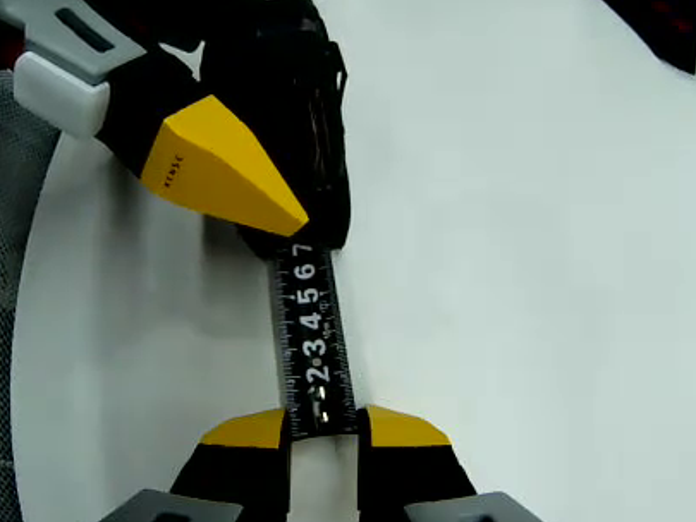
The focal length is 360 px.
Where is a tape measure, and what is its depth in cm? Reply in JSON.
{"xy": [318, 400], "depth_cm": 10.8}
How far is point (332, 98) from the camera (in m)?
0.132
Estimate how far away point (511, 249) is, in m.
0.146
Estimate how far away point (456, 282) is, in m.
0.143
